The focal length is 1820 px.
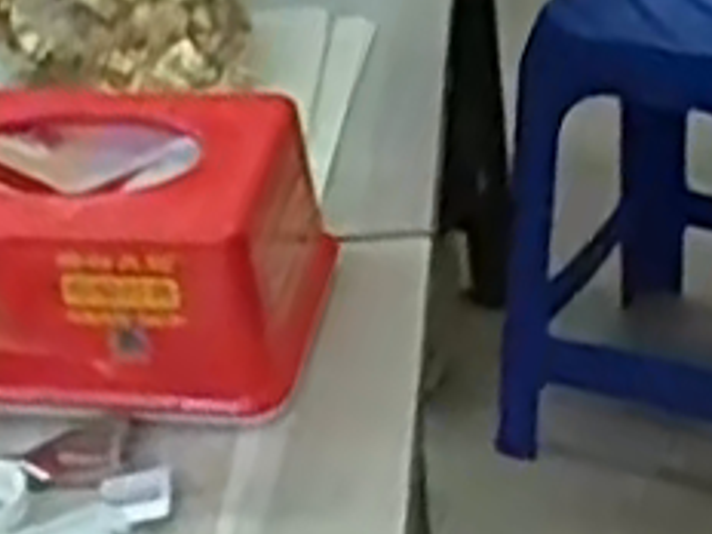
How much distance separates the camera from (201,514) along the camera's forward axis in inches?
22.48

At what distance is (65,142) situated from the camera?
0.664 metres

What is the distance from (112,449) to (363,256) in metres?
0.135

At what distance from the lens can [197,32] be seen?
0.831 meters

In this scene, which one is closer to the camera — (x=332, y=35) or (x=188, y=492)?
(x=188, y=492)

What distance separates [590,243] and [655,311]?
19.2 cm

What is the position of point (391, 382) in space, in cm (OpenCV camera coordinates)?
(1.2, 3.9, 61.6)

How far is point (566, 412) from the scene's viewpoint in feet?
5.852

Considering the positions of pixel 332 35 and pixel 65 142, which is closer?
pixel 65 142

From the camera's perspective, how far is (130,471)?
23.49 inches

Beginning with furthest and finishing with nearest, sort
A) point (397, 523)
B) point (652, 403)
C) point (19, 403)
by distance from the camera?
point (652, 403) → point (19, 403) → point (397, 523)

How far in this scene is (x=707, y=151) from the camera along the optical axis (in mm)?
1706

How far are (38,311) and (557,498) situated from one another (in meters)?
1.140

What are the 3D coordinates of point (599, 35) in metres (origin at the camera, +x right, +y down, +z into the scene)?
(0.204, -0.194, 1.546)

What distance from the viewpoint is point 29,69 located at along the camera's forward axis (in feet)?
2.781

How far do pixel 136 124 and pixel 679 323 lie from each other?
4.971 ft

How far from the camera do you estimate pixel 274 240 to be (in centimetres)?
68.1

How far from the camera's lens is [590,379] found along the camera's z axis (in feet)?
5.782

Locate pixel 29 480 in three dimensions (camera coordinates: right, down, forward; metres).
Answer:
(-0.107, 0.070, 0.593)

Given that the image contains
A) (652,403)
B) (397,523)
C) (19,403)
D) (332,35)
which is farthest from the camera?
(652,403)

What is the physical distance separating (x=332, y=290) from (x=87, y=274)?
0.123m

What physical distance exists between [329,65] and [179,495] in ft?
1.232
